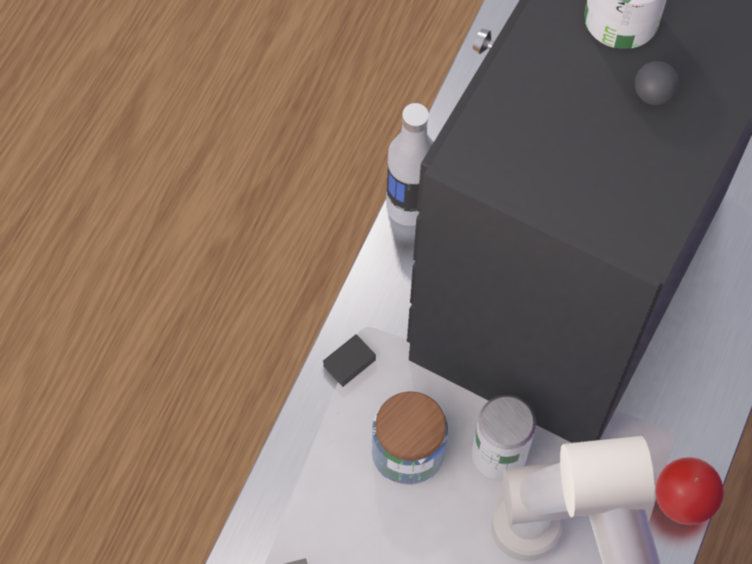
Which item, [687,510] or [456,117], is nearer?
[456,117]

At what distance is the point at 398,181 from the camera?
2033 mm

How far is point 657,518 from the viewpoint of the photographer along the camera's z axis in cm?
197.7

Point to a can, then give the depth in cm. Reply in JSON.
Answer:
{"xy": [503, 435], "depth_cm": 188.7}

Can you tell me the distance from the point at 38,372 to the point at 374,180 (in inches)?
27.46

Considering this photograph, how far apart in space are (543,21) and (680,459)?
57.1 cm

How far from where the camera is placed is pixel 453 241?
1.71 metres

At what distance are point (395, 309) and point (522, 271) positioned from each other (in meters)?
0.42

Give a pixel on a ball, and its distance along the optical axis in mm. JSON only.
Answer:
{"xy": [656, 83], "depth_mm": 1613}

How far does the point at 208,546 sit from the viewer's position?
277.2 cm

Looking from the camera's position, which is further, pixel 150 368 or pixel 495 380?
pixel 150 368

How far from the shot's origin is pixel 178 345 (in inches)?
114.97

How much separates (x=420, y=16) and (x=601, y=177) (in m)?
1.65

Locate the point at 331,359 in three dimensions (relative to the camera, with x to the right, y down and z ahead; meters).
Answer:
(-0.054, 0.094, 2.033)

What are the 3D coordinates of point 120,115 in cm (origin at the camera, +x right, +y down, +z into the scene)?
(-47.8, -31.1, 311.1)

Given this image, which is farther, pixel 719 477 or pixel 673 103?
pixel 719 477

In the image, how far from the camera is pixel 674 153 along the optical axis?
5.334 ft

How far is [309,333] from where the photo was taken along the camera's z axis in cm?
293.3

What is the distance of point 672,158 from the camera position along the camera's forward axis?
162.4 centimetres
